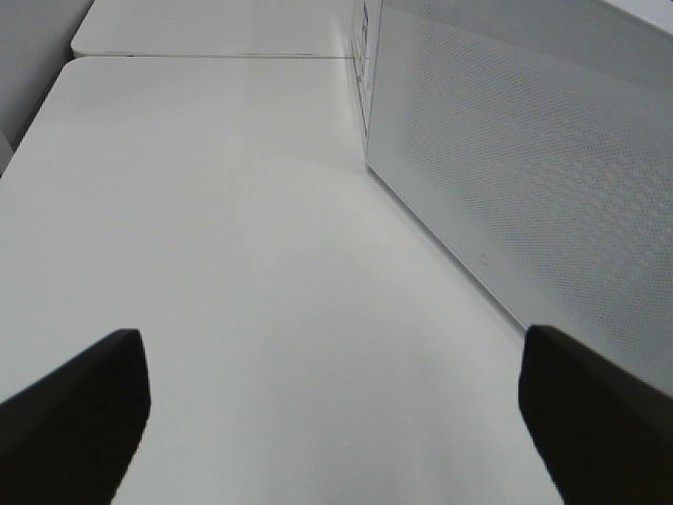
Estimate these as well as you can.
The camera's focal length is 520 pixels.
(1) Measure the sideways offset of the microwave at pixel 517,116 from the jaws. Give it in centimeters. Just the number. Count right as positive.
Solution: +12.2
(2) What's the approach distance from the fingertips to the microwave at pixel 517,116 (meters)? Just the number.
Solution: 0.238
